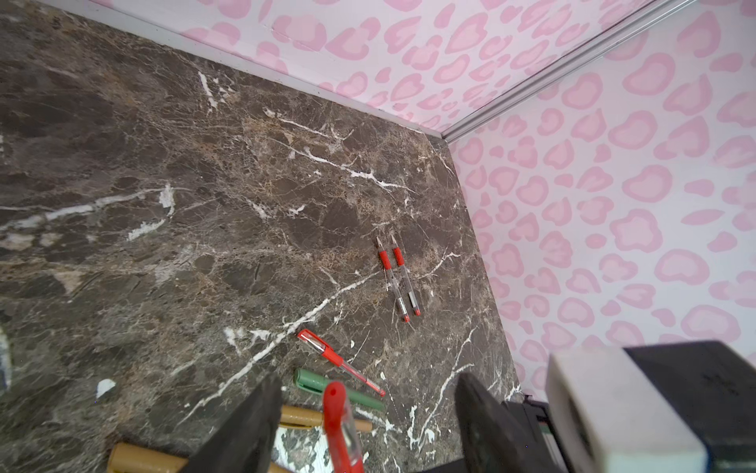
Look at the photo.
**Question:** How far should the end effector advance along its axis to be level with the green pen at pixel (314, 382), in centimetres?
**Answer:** 12.4 cm

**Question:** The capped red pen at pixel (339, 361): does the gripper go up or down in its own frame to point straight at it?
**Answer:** Down

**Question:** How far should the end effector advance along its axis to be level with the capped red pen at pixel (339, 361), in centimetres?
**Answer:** 15.4 cm

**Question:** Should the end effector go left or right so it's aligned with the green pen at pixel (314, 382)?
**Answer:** Left

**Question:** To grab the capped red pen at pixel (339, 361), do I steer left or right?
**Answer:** Left

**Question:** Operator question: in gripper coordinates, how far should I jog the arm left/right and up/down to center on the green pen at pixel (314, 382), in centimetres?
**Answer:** Left by 5.9 cm / down by 17.0 cm

